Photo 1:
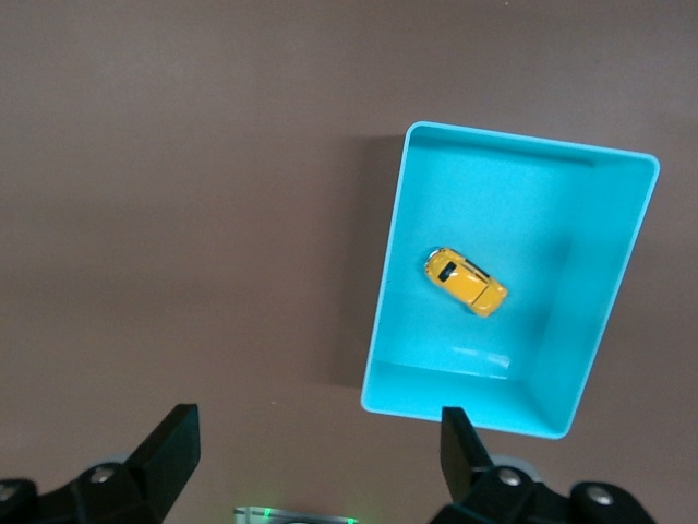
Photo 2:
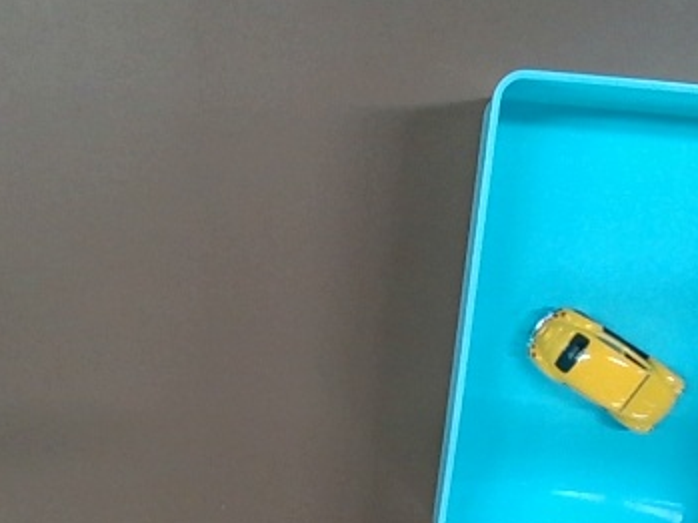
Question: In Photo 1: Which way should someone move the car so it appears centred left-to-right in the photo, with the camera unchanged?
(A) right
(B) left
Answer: B

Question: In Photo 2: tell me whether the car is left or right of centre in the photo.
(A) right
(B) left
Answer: A

